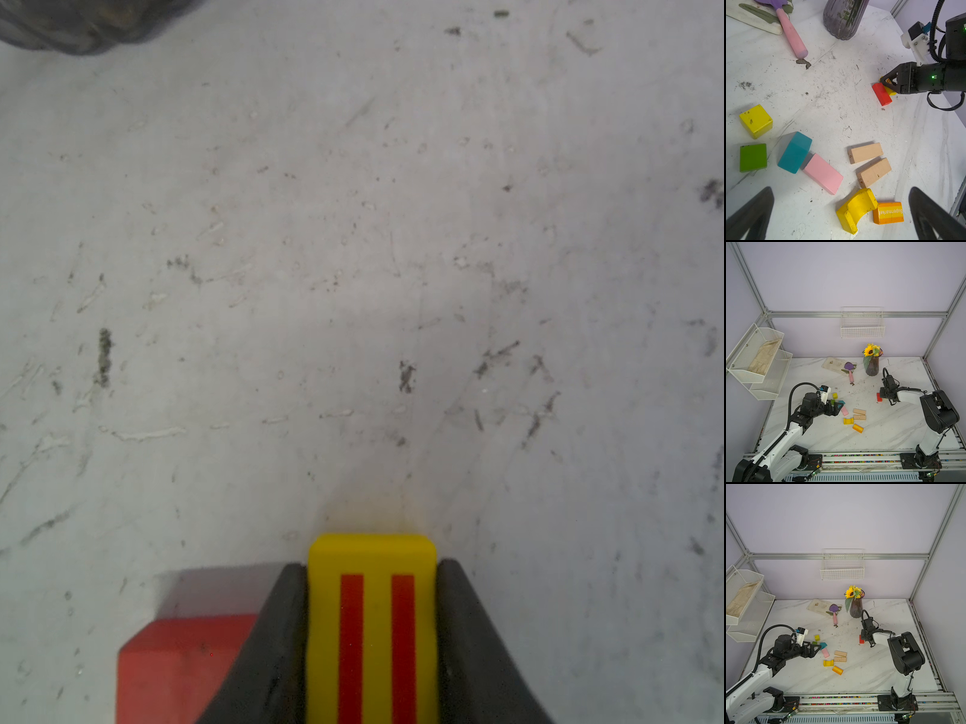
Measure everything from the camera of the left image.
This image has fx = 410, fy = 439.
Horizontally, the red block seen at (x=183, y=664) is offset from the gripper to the left.
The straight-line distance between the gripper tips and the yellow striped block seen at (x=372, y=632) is 11 millimetres.
